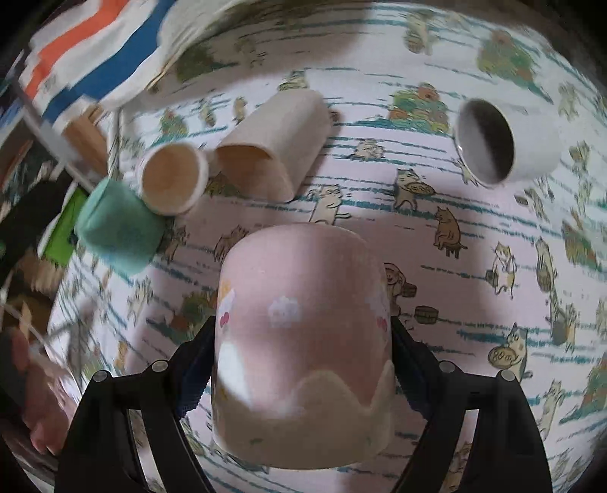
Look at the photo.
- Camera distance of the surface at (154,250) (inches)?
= 8.7
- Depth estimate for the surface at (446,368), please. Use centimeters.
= 6.8
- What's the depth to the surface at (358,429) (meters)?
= 0.062
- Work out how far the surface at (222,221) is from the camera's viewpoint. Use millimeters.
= 216
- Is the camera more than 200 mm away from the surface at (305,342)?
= No.
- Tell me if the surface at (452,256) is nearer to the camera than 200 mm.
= Yes.
